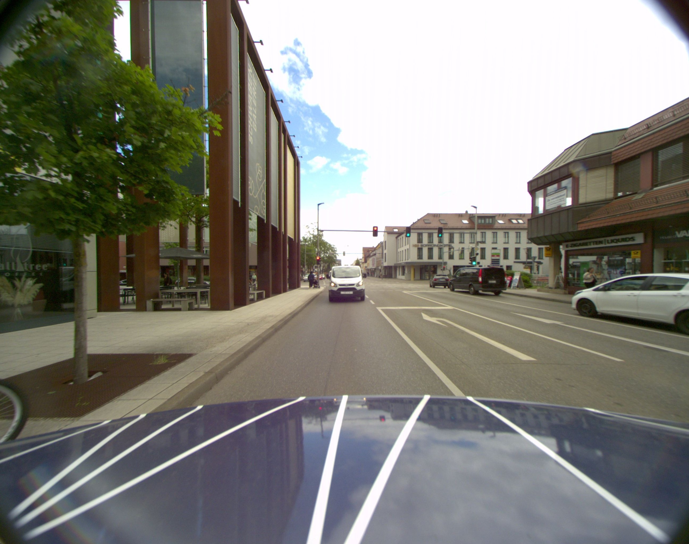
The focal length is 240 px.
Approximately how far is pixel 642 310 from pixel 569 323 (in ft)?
5.42

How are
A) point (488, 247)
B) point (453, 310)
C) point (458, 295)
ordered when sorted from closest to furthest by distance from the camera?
point (453, 310) < point (458, 295) < point (488, 247)

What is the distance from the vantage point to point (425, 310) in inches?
421

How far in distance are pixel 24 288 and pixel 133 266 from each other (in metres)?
2.90

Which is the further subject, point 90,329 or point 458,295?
point 458,295

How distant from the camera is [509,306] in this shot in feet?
39.4

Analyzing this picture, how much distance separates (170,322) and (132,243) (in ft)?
15.2

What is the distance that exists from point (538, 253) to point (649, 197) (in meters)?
45.8

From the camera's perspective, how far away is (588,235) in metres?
12.8

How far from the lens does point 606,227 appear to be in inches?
456

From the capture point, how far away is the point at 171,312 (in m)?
9.76

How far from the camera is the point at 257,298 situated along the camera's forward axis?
14.0 meters

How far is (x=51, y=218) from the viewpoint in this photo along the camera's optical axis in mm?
2684

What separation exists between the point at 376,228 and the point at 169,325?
19.6 metres

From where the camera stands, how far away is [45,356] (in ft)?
15.2

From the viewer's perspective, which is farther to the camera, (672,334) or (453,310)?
(453,310)

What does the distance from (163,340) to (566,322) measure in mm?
12030

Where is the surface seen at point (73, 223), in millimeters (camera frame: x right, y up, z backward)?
(-3340, 626, -2971)

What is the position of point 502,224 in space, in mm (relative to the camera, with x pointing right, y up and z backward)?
(32356, 10449, -49949)

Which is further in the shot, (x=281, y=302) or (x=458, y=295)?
(x=458, y=295)

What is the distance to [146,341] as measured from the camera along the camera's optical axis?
567 centimetres

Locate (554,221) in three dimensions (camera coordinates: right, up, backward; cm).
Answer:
(1243, 317, -1444)

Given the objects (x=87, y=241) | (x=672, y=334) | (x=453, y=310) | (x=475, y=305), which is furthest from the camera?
(x=475, y=305)
